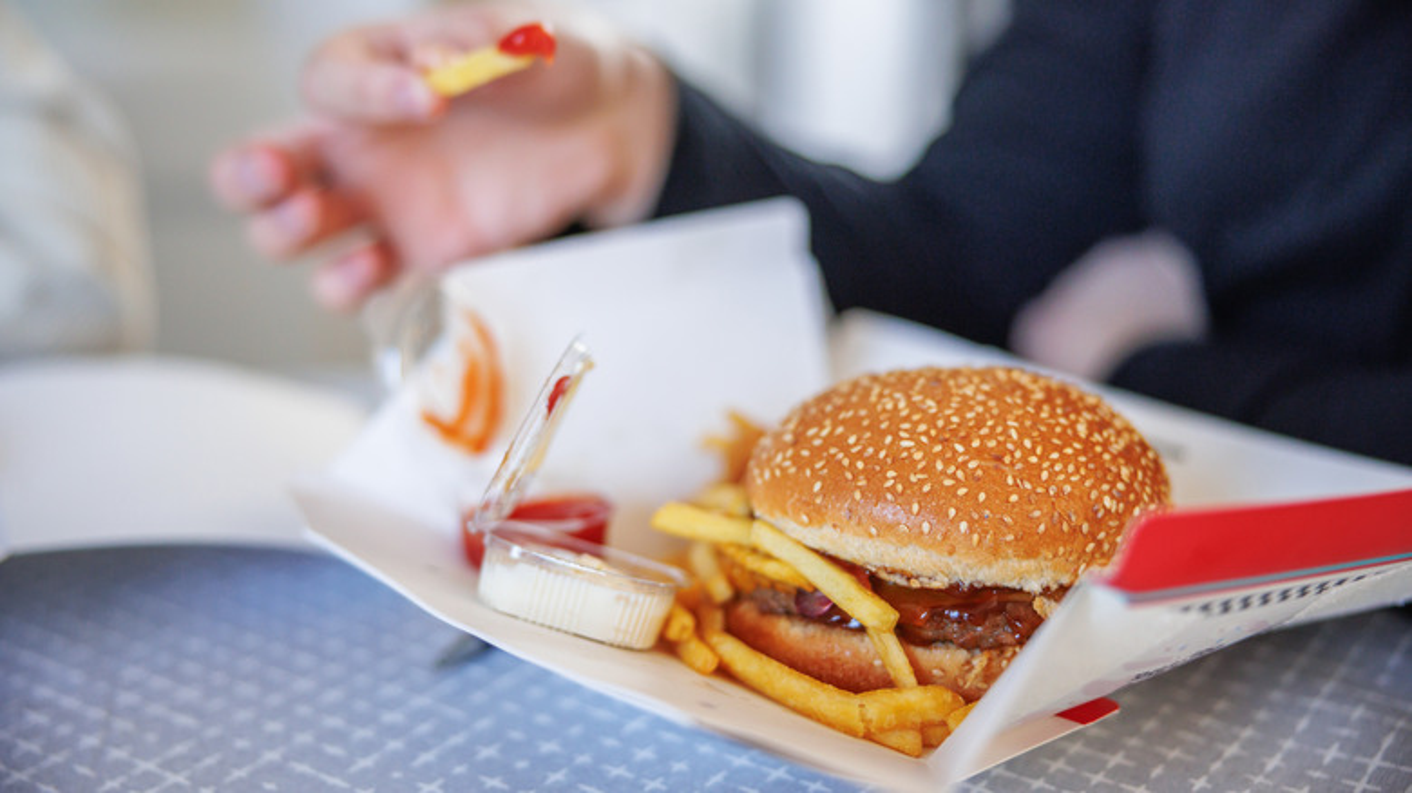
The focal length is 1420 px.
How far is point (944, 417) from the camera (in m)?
0.364
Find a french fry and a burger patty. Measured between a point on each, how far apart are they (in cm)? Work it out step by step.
French fry: at (788, 685), depth ~ 35.0 cm
Burger patty: at (927, 612), depth ~ 35.0 cm
Offset across the image ~ 3.9 cm
Depth offset = 35.0 - 35.0 = 0.0 cm
Total distance = sqrt(offset across the image**2 + depth offset**2) = sqrt(3.9**2 + 0.0**2) = 3.9 cm
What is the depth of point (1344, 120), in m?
0.508
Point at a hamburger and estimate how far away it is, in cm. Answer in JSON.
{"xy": [940, 516], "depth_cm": 34.1}
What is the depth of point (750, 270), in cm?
50.2
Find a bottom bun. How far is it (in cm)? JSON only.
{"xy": [860, 654], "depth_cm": 35.7}
